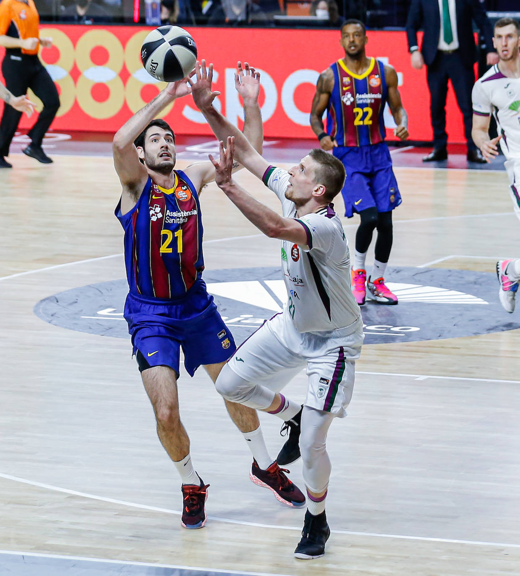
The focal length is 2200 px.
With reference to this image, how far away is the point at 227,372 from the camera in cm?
1001

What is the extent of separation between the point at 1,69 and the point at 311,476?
78.2ft

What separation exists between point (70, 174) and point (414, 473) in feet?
69.5

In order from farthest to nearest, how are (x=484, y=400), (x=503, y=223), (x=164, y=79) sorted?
(x=503, y=223) > (x=484, y=400) > (x=164, y=79)

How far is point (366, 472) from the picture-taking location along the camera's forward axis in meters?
10.9

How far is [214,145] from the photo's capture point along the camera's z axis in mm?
35937

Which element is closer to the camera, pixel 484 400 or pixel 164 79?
pixel 164 79

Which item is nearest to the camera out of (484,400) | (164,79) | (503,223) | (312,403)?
(312,403)

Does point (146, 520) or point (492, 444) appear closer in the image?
point (146, 520)

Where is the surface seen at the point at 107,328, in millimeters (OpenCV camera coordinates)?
(-1135, 299, 16453)

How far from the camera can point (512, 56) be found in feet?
56.7

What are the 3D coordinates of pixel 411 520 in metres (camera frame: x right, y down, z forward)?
(0.67, 1.02, 9.67)

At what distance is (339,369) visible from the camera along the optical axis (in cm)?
941

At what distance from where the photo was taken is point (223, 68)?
124 ft

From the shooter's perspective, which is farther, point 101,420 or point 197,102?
point 101,420

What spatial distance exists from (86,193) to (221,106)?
936 cm

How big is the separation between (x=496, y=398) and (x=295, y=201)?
3849 mm

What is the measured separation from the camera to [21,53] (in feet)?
103

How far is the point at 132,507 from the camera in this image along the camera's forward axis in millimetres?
9977

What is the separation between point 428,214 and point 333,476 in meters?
15.0

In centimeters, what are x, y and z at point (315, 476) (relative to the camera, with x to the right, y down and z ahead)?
(23, 78, 916)

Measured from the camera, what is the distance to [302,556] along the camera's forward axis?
889 centimetres

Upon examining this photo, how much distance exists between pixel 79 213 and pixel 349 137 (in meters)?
8.39
